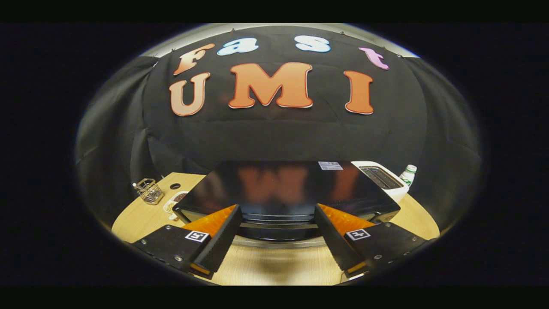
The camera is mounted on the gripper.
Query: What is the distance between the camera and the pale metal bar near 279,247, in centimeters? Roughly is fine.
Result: 29 cm
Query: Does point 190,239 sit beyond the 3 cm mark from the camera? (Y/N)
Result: Y
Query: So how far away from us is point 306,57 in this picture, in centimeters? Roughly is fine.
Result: 46 cm
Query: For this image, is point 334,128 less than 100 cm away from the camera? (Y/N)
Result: Y
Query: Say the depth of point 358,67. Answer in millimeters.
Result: 444 mm
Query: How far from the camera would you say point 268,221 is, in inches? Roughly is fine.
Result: 7 in
